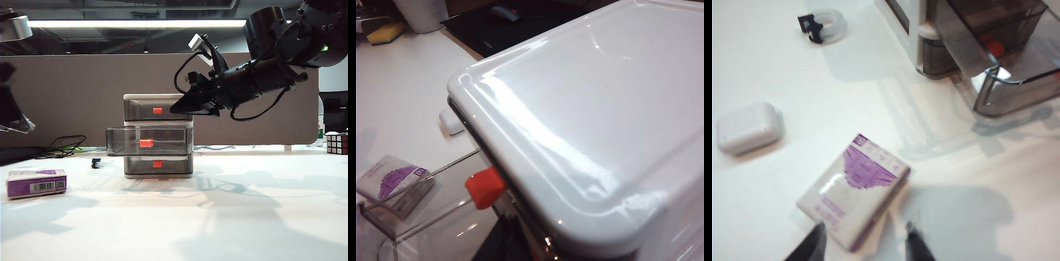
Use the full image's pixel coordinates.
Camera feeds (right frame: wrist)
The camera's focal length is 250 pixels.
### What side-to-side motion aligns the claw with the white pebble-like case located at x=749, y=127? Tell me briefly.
Maybe 121 mm to the left.

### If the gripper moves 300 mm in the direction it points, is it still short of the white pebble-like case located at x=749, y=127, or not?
No.

